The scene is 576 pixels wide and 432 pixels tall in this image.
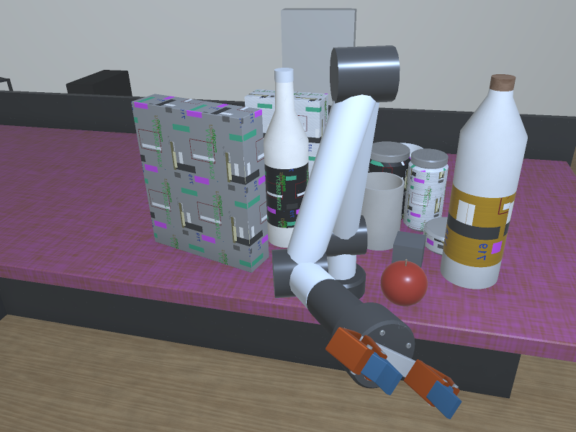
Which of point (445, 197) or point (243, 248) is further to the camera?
point (445, 197)

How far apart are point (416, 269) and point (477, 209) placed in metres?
0.12

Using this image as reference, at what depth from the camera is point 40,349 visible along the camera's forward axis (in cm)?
182.2

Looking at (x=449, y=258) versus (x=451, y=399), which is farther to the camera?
(x=449, y=258)

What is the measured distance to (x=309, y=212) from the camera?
55.4cm

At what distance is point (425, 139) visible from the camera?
1260 mm

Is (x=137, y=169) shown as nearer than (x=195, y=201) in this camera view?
No

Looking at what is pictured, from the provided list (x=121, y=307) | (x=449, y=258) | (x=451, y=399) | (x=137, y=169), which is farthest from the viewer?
(x=121, y=307)

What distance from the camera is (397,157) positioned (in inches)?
34.68

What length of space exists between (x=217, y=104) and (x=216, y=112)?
1.68 inches

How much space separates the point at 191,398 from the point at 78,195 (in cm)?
83.1

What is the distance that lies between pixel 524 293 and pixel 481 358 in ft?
2.89

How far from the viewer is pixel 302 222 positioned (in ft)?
1.84

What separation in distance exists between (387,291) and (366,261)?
0.13 meters

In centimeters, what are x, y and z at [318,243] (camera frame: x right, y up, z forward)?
(3.5, -3.1, 56.2)

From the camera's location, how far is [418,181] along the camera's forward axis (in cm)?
87.0

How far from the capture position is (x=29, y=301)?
1.94m

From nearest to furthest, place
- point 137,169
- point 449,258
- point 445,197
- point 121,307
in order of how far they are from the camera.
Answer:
point 449,258 → point 445,197 → point 137,169 → point 121,307

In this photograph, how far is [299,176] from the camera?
0.82 metres

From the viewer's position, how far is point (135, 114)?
79.1 cm

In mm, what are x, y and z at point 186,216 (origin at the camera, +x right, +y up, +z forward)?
(-171, -1, 833)

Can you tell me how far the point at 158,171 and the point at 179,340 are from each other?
1156 millimetres

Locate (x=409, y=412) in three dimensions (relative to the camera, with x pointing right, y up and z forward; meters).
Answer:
(0.376, -0.610, 1.535)
